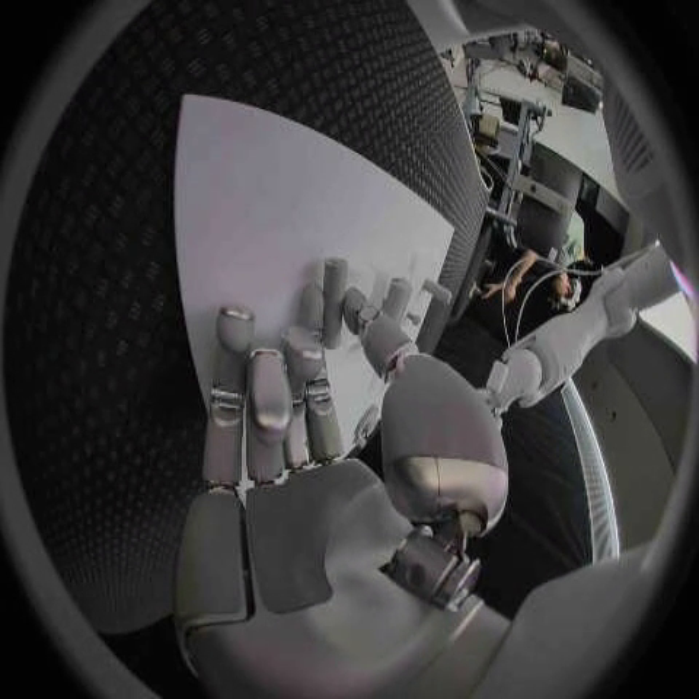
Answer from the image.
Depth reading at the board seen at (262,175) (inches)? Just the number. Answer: 2.9
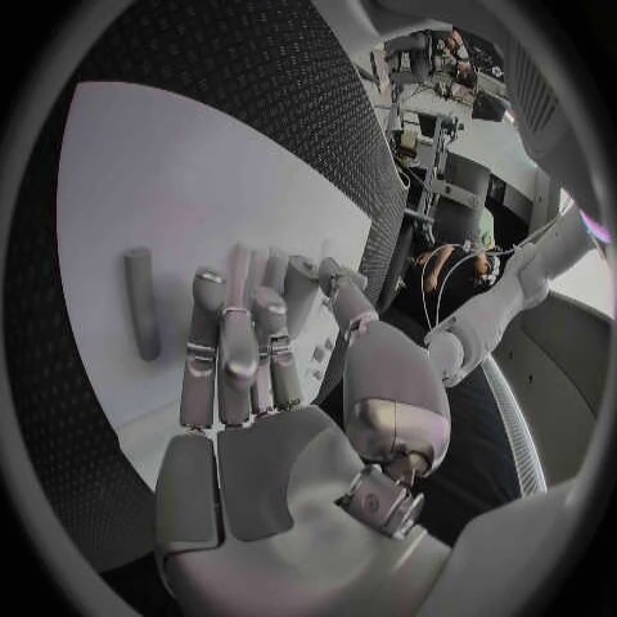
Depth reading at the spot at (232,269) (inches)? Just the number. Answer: 4.7
